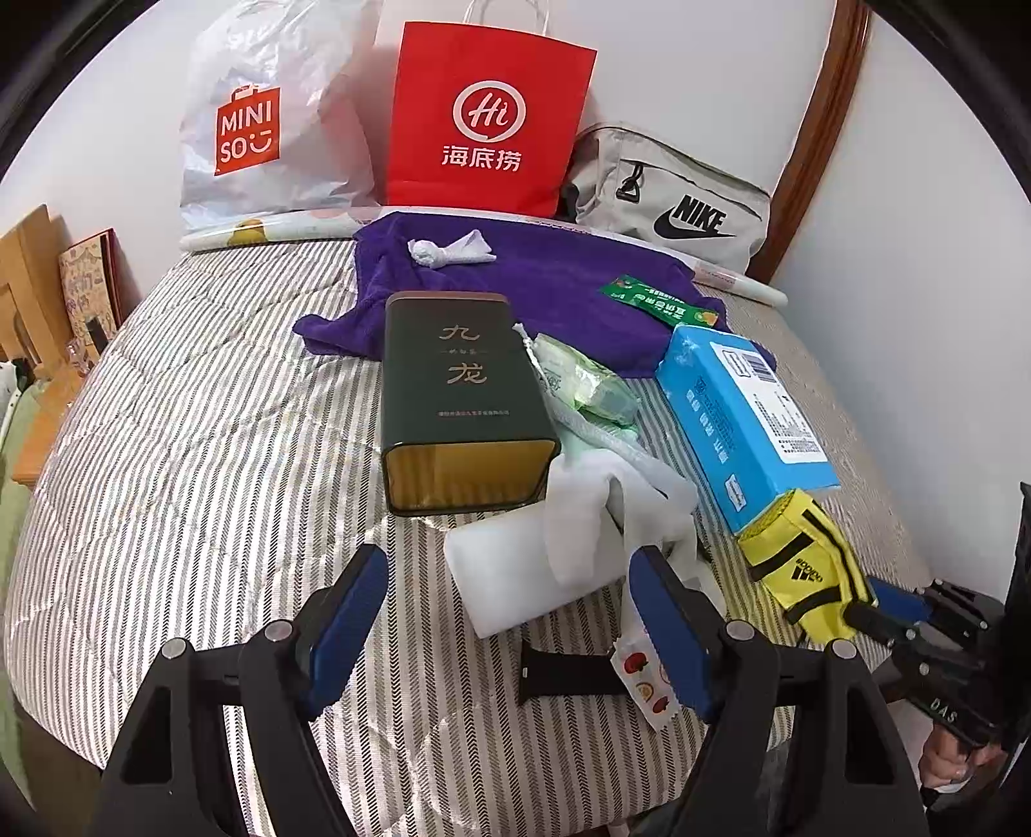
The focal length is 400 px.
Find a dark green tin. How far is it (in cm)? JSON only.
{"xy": [457, 386], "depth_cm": 18.0}
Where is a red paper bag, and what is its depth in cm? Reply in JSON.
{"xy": [483, 122], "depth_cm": 35.1}
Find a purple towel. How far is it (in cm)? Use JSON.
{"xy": [548, 277], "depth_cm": 38.8}
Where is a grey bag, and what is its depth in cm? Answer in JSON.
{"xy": [676, 199], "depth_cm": 43.2}
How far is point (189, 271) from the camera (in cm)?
30.9
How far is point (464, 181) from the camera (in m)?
0.414
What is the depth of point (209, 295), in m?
0.290
